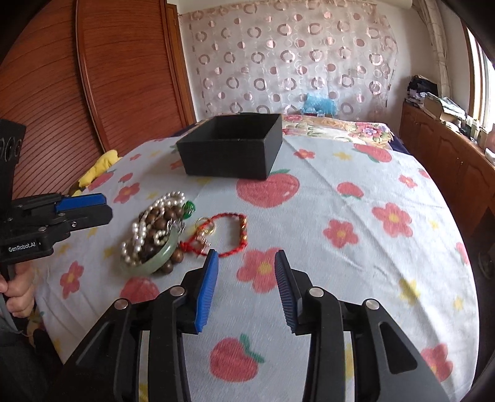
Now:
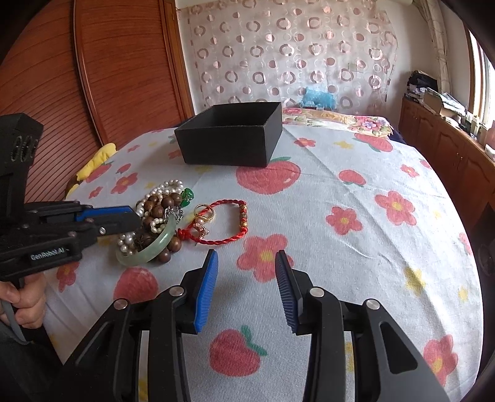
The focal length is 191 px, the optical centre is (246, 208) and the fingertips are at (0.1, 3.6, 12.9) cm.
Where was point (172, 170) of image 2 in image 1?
[174, 181]
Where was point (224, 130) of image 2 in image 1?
[224, 143]
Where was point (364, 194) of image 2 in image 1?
[361, 206]
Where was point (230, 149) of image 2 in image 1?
[230, 162]
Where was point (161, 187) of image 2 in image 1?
[163, 198]
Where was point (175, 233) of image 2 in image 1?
[177, 246]
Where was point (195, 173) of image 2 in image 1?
[196, 184]
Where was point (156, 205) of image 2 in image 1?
[159, 217]
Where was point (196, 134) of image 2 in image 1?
[198, 147]
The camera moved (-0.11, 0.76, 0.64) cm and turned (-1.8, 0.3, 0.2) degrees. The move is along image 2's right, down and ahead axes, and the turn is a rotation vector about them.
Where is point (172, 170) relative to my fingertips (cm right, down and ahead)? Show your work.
Match in image 1: (174, 181)
Lens distortion: small
Corrected for the turn = (174, 181) rotated by (1.8, -0.3, -0.2) degrees = (172, 175)
Disparity in y = 175 - 170 = 5 px, too small to triangulate
Estimated depth ≈ 26.9 cm
Right of the camera ≈ -11.2 cm
Down from the camera ≈ -5.7 cm
Offset = (right, down, depth) - fingertips = (-11.2, -5.7, 26.9) - (0.1, 3.6, 12.9) = (-11.3, -9.3, 14.0) cm
Would closing now pinch that exact spot? no
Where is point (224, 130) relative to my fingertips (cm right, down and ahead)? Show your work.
Match in image 1: (224, 143)
Lens distortion: small
Corrected for the turn = (224, 143) rotated by (1.8, -0.3, -0.2) degrees = (222, 136)
Disparity in y = 136 - 130 = 6 px, too small to triangulate
Estimated depth ≈ 21.5 cm
Right of the camera ≈ -2.7 cm
Down from the camera ≈ -9.4 cm
Offset = (right, down, depth) - fingertips = (-2.7, -9.4, 21.5) - (0.1, 3.6, 12.9) = (-2.8, -13.0, 8.6) cm
Would closing now pinch that exact spot? no
